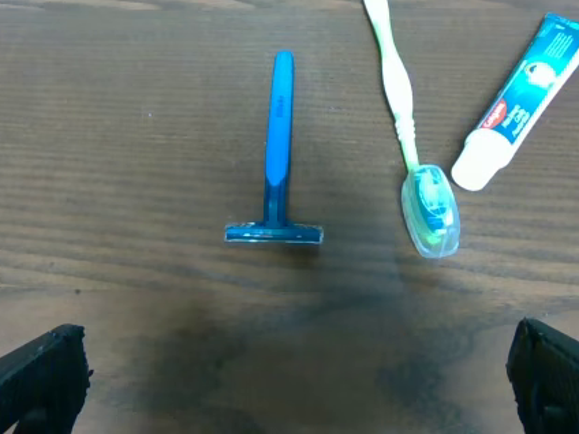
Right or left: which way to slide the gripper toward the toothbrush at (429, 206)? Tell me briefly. The toothbrush at (429, 206) lies to the gripper's right.
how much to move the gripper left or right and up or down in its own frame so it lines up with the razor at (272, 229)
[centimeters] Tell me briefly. Move 0.6 centimetres to the left and 3.0 centimetres down.
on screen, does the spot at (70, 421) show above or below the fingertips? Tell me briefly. The spot at (70, 421) appears below the fingertips in the picture.
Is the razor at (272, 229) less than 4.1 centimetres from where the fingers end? No
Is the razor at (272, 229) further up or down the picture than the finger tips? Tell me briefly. The razor at (272, 229) is further up in the picture.
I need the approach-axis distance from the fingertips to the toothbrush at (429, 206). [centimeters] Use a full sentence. In the gripper's forward direction, the gap from the tips to the toothbrush at (429, 206) measures 9.1 centimetres.
